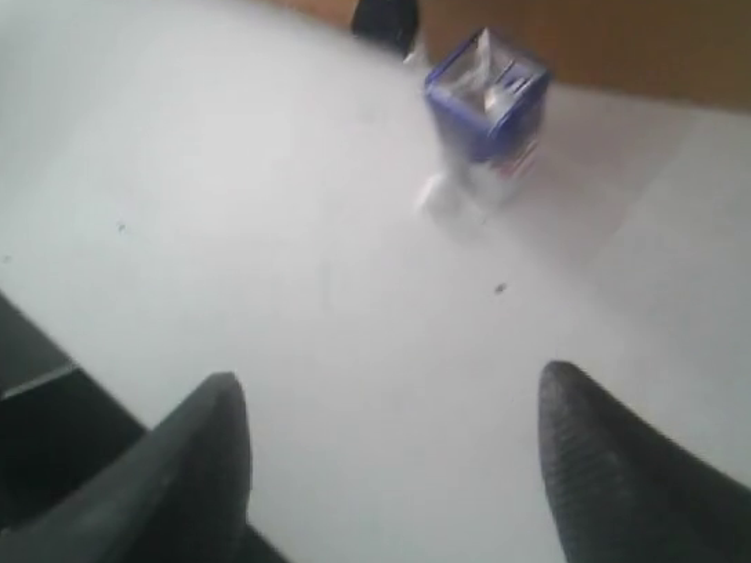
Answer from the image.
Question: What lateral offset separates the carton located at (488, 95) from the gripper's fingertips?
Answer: right by 0.050 metres

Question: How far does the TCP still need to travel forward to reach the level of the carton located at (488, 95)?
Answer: 0.212 metres

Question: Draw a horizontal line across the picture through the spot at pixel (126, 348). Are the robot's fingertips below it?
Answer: yes

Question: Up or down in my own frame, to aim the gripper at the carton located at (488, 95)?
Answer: up

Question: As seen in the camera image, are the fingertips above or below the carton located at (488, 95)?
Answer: below

